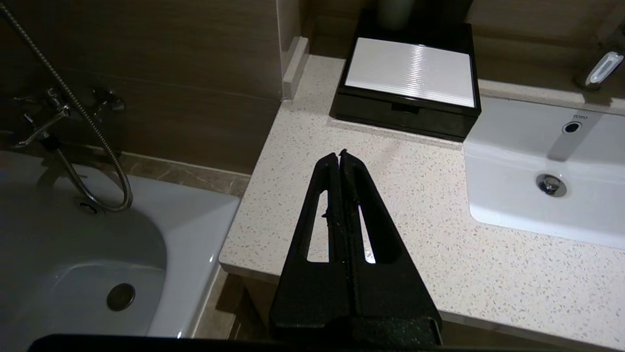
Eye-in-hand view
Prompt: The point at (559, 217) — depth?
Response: About 23.9 inches

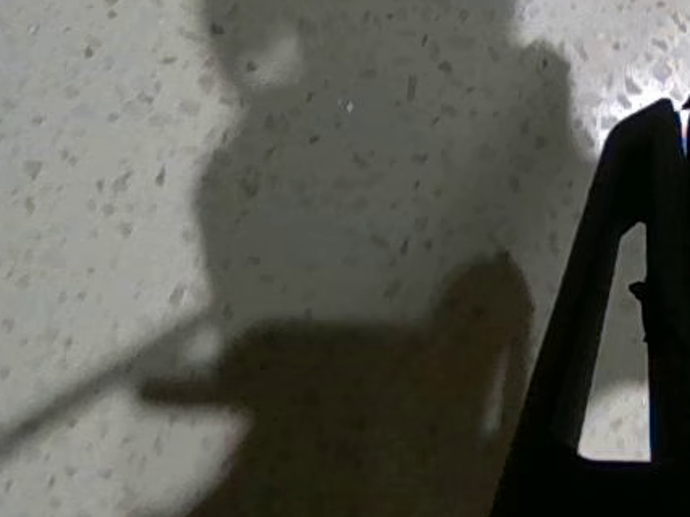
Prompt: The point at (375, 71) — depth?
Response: About 9.8 inches

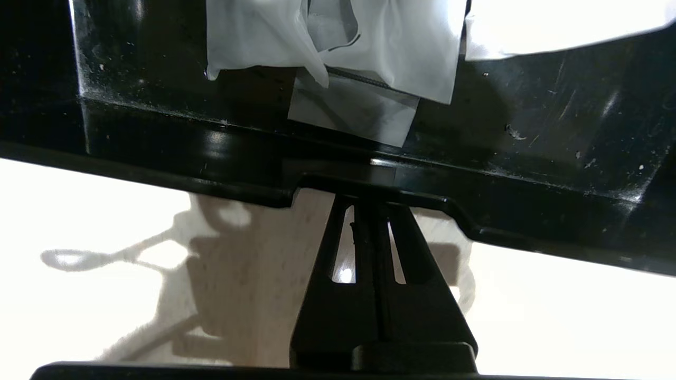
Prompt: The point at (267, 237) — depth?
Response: About 5.9 inches

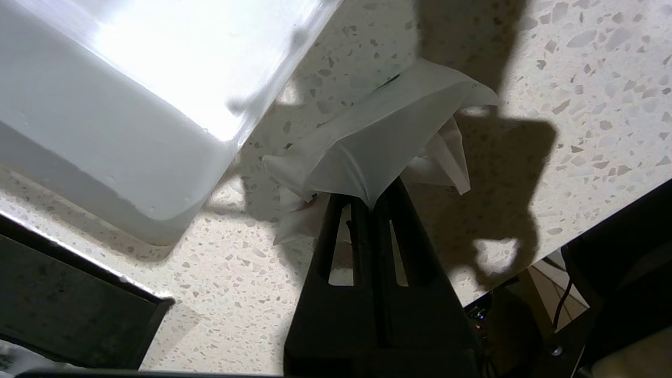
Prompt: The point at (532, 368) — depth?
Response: About 11.2 inches

